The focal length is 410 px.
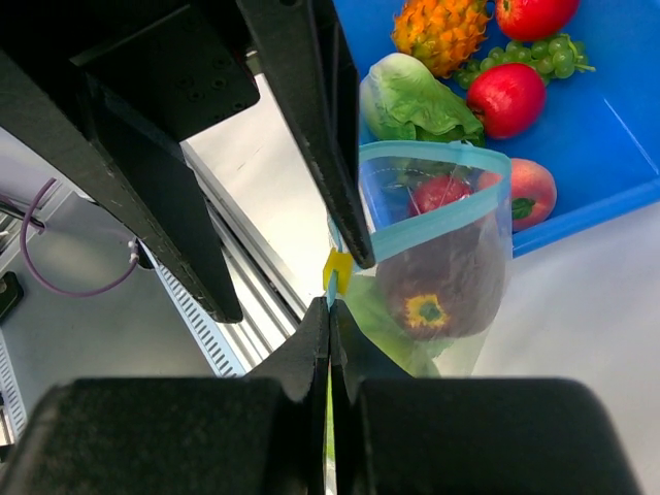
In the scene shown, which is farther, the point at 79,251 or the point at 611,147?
the point at 79,251

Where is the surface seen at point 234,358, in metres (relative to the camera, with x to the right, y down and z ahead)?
(-0.135, 0.144, 0.546)

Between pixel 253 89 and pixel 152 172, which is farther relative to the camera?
pixel 253 89

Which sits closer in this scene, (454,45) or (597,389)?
(597,389)

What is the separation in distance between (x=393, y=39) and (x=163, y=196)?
0.45m

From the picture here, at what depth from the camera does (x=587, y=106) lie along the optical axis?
45.3cm

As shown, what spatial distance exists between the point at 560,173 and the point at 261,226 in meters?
0.39

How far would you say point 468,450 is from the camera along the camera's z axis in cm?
3.0

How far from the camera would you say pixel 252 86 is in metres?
0.15

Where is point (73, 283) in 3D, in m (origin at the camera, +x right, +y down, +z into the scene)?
(-0.464, 0.056, 0.713)

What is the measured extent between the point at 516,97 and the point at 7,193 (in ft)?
2.89

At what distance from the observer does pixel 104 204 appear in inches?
4.52

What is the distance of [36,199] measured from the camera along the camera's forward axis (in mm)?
761

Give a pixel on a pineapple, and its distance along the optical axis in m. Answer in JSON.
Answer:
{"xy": [443, 31], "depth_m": 0.455}

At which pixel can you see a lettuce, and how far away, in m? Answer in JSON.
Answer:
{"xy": [413, 97], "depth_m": 0.421}

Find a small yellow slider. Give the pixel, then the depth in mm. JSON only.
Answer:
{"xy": [337, 269], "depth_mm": 134}

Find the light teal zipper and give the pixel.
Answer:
[432,228]

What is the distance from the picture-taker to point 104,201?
0.374ft

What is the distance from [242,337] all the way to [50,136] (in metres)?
0.47

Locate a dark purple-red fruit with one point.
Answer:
(432, 295)

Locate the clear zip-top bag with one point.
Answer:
(468, 300)

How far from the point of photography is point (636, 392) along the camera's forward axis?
37.3 cm

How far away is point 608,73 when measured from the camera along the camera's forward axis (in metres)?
0.43
